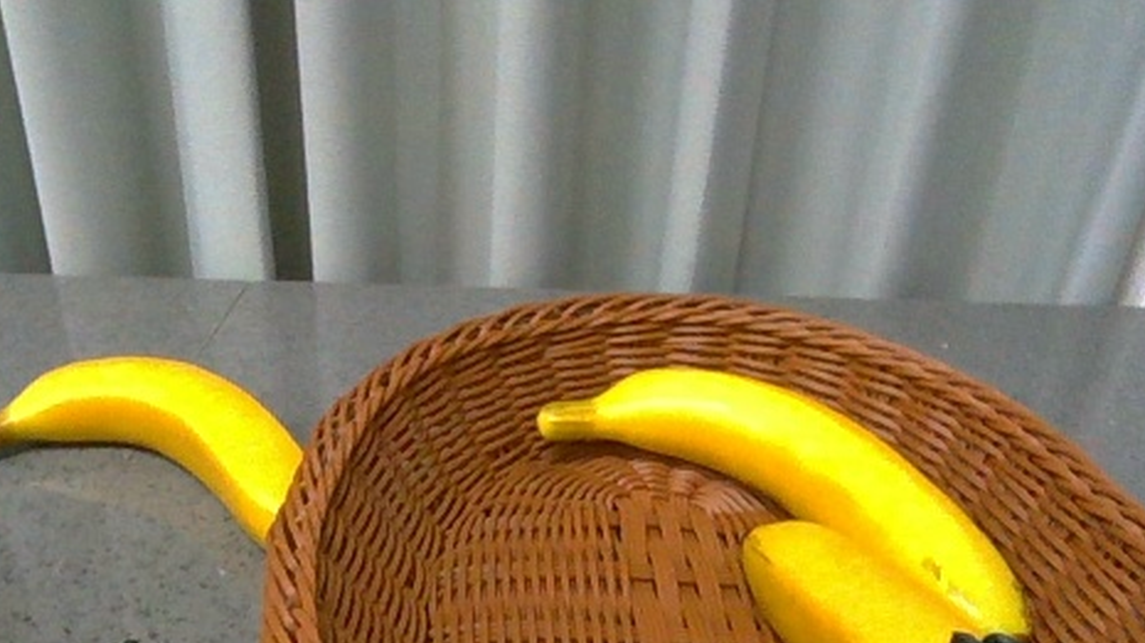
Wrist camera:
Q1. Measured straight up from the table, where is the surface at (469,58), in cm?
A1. 13.2

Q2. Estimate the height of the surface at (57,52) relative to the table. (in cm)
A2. 13.6

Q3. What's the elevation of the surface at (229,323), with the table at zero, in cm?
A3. 0.0

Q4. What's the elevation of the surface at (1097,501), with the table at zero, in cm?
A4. 6.4

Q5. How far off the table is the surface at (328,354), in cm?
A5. 0.0

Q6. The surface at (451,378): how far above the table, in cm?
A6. 5.4

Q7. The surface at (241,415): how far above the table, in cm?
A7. 3.7

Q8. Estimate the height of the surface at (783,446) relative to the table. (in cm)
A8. 4.4

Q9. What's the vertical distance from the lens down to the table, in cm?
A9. 22.8

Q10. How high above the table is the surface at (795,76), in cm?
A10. 12.5

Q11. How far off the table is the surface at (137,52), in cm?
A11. 13.1

